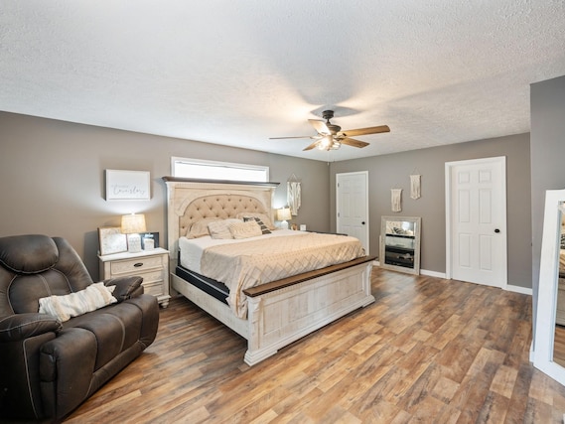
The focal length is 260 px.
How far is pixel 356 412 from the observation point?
5.81ft

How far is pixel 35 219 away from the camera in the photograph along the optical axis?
3.07m

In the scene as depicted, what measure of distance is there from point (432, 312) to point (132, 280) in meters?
3.50

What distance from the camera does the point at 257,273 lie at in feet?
8.05

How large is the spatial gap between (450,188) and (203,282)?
4479mm

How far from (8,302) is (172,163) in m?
2.53

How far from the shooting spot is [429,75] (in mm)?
2140

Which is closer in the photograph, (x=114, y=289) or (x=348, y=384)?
(x=348, y=384)

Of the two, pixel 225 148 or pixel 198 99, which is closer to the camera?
pixel 198 99

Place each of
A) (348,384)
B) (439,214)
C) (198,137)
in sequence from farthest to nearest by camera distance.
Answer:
(439,214), (198,137), (348,384)

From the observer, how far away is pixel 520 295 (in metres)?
3.91

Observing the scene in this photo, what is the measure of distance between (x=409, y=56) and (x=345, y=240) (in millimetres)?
2194

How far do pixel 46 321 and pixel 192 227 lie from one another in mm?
2317

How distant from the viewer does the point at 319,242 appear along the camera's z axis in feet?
10.8

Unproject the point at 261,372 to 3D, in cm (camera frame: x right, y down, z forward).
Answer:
(-17, 136, 220)

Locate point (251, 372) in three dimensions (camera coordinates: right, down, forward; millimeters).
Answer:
(-259, 1356, 2205)

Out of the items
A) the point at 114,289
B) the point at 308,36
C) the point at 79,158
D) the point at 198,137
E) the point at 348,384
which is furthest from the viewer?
the point at 198,137

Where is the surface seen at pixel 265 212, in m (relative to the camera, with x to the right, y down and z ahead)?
(-0.32, 0.00, 5.01)

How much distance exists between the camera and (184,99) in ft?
8.58

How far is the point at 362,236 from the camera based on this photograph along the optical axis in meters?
5.98

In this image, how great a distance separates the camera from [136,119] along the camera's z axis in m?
3.20

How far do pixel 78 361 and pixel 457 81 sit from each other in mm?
3599

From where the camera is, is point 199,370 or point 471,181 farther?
point 471,181
